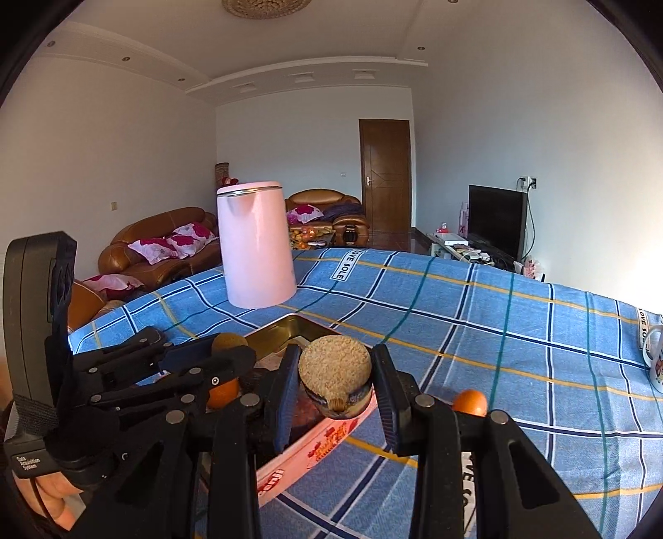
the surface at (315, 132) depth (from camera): 12 feet
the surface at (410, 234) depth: 14 feet
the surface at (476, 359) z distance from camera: 1 foot
